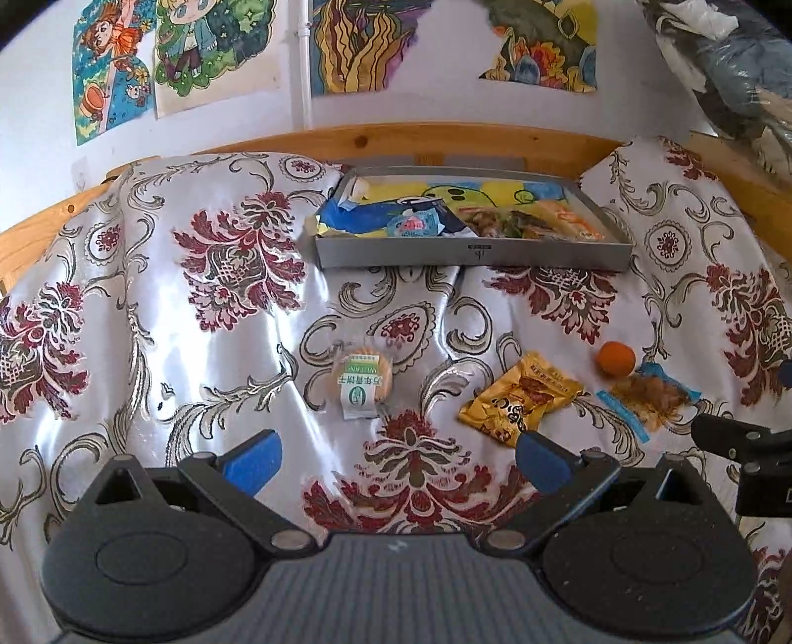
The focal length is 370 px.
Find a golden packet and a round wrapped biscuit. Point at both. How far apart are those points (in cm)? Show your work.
Golden packet: at (520, 404), depth ~ 27.7 cm
Round wrapped biscuit: at (362, 381), depth ~ 27.2 cm
Difference in the image plane ~ 12.5 cm
Depth difference = 27.7 - 27.2 = 0.5 cm
Distance = sqrt(difference in the image plane**2 + depth difference**2) = sqrt(12.5**2 + 0.5**2) = 12.5 cm
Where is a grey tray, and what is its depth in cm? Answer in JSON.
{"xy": [470, 255], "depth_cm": 36.3}
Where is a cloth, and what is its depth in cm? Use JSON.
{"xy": [148, 307], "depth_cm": 25.3}
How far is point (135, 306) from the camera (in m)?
0.248
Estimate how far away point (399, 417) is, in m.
0.284
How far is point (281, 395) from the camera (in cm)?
27.6
